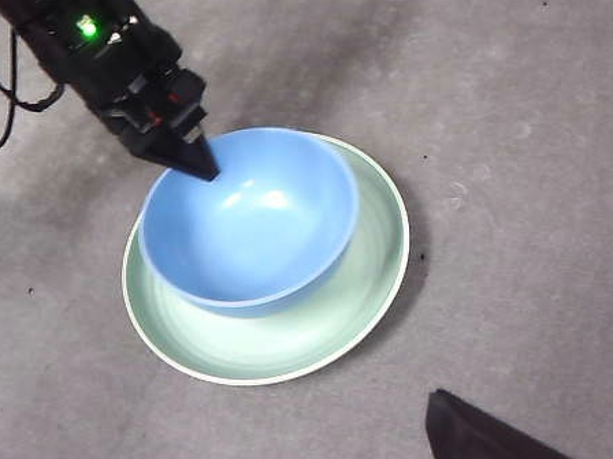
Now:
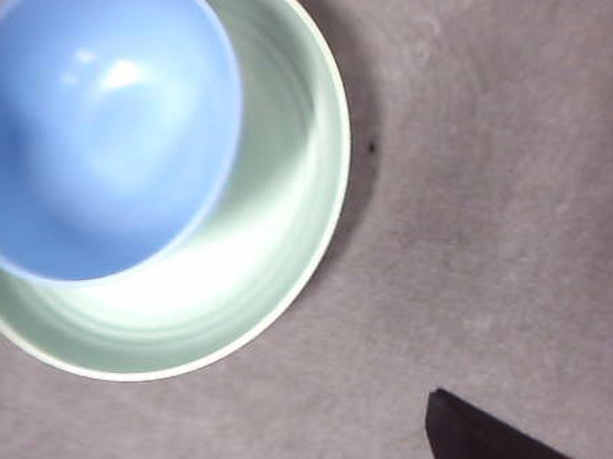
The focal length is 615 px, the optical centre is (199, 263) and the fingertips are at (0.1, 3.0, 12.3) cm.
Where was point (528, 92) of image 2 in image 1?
[527, 228]
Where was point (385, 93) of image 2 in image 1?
[431, 225]
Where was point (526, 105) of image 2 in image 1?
[526, 236]
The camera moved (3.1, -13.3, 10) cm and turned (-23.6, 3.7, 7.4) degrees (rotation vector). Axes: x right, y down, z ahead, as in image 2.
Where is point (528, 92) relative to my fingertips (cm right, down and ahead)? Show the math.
Same point in image 1: (527, 228)
Lens distortion: small
With the camera's turn undone = (527, 228) rotated by (23.6, -3.7, -7.4) degrees = (491, -88)
Disparity in y = -88 - 92 = -180 px
Pixels from centre = -88 - 263 = -351 px
Depth = (focal length * move down - pixels from centre * move ahead) / disparity = (615 * (-13.3) - (-351) * 10) / (-180) = (-8179.5 - (-3510)) / (-180) = -4669.5 / (-180) = 25.9 cm
Right of the camera ≈ 13.7 cm
Down from the camera ≈ -7.2 cm
From the fingertips = (right, down, depth) - fingertips = (13.7, -7.2, 25.9) - (0.1, 3.0, 12.3) = (13.6, -10.2, 13.6) cm
If I closed now, would that point be between the fingertips? no
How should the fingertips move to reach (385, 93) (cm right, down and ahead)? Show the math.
Same point in image 1: (431, 225)
Lens distortion: small
With the camera's turn undone = (431, 225) rotated by (23.6, -3.7, -7.4) degrees = (388, -80)
Disparity in y = -80 - 93 = -173 px
Pixels from centre = -80 - 263 = -343 px
Depth = (focal length * move down - pixels from centre * move ahead) / disparity = (615 * (-13.3) - (-343) * 10) / (-173) = (-8179.5 - (-3430)) / (-173) = -4749.5 / (-173) = 27.5 cm
Right of the camera = (x - centre x) * depth / focal length = (385 - 199) * 27.5 / 615 = 8.3 cm
Down from the camera = (y - centre y) * depth / focal length = (93 - 263) * 27.5 / 615 = -7.6 cm
From the fingertips = (right, down, depth) - fingertips = (8.3, -7.6, 27.5) - (0.1, 3.0, 12.3) = (8.2, -10.6, 15.2) cm
If I closed now, would that point be between the fingertips? no
